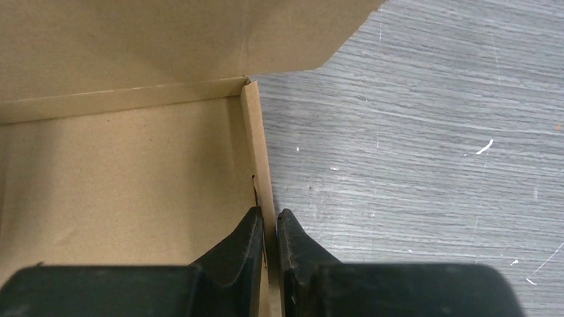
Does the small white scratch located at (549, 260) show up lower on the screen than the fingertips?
yes

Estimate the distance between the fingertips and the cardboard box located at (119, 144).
7.7 cm

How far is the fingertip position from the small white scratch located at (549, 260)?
17.4 cm

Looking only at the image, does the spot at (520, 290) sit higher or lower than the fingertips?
lower

